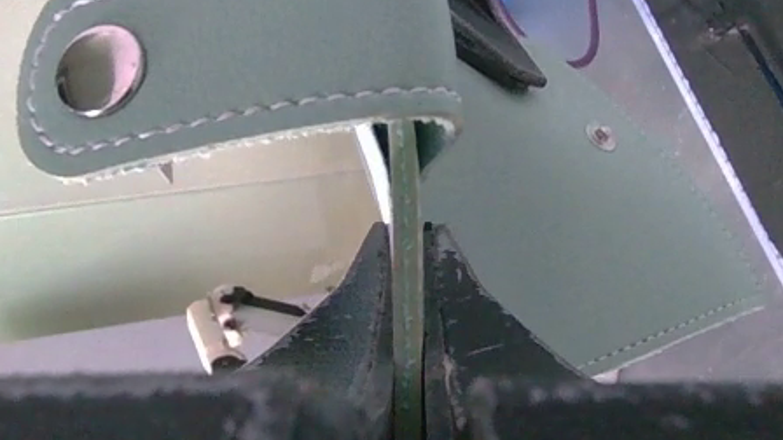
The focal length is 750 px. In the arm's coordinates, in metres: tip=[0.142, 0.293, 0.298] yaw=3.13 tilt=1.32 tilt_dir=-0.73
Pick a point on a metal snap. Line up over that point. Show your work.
Metal snap: pixel (100, 68)
Spot straight below the gripper: right of the picture
Gap right in the picture ≈ 0.045 m, after correcting for the viewing angle (in raw pixels, the point is left of the landing spot)
Gap up in the picture ≈ 0.038 m
Picture right, in the arm's axes = (cos(yaw), sin(yaw)) = (cos(3.13), sin(3.13)) = (-1.000, 0.012)
Picture up, in the arm's axes = (-sin(yaw), cos(yaw)) = (-0.012, -1.000)
Move = gap right × picture right + gap up × picture up = 0.045 × (-1.000, 0.012) + 0.038 × (-0.012, -1.000) = (-0.045, -0.037) m
Goal = tip + move = (0.142, 0.293) + (-0.045, -0.037) = (0.097, 0.256) m
Distance to move = √((-0.045)² + (-0.037)²) = 0.058 m
Lined up to begin with (within 0.02 m)? 0.058 ≥ 0.02, so no
